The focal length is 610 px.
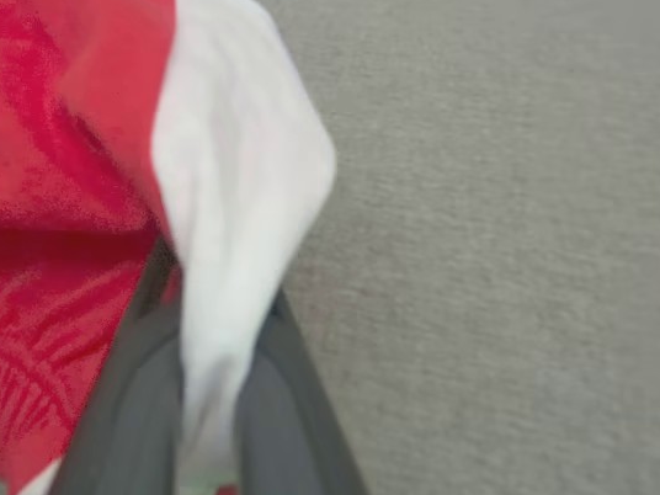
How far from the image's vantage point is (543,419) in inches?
5.63

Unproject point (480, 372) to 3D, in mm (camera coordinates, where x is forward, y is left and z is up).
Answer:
(150, -34, -28)

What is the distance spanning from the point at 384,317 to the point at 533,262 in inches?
1.71

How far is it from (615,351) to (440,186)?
63 millimetres

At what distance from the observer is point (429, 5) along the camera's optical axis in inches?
10.86

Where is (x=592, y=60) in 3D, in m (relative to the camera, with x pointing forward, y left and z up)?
(0.238, -0.096, 0.070)

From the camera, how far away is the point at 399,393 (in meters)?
0.145

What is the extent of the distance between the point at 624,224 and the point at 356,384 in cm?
9.0

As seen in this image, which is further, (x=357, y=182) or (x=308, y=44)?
(x=308, y=44)

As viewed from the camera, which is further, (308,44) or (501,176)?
(308,44)

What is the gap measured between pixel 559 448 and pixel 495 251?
0.053 meters

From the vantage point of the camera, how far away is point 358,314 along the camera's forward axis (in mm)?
158

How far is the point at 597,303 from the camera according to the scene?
16.3cm

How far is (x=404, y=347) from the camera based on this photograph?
0.500 ft

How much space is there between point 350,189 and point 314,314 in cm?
4.6

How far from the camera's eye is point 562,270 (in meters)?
0.169

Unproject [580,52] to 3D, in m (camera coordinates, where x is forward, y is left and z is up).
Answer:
(0.242, -0.094, 0.075)

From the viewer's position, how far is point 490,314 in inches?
6.27

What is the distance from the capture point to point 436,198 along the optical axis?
18.5cm

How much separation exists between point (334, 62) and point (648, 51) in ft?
0.384
